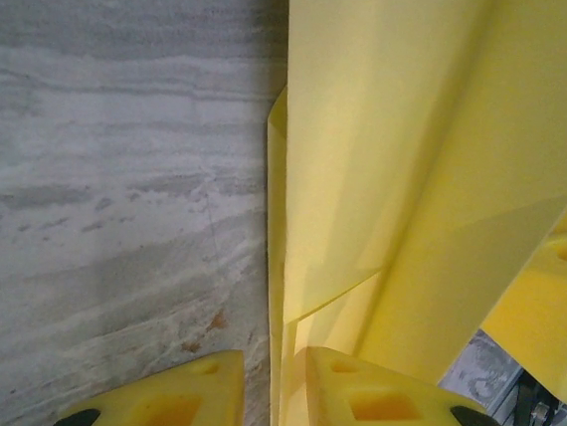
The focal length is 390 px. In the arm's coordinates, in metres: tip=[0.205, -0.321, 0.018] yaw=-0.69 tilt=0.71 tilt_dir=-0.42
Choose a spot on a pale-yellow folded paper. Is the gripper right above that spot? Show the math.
Pale-yellow folded paper: pixel (422, 182)
Spot straight below the gripper: (269, 366)
Error right in the picture ≈ 0.049 m
Error up in the picture ≈ 0.040 m
Picture right, in the arm's axes = (cos(yaw), sin(yaw)) = (cos(-0.69), sin(-0.69)) = (0.771, -0.637)
Picture up, in the arm's axes = (-sin(yaw), cos(yaw)) = (0.637, 0.771)
Move = error right · picture right + error up · picture up = 0.049 · (0.771, -0.637) + 0.040 · (0.637, 0.771) = (0.063, 0.000) m
Goal = tip + move = (0.205, -0.321) + (0.063, 0.000) = (0.268, -0.321) m
Distance to move = √(0.063² + 0.000²) = 0.063 m
Lined up (within 0.02 m)? 0.063 ≥ 0.02, so no
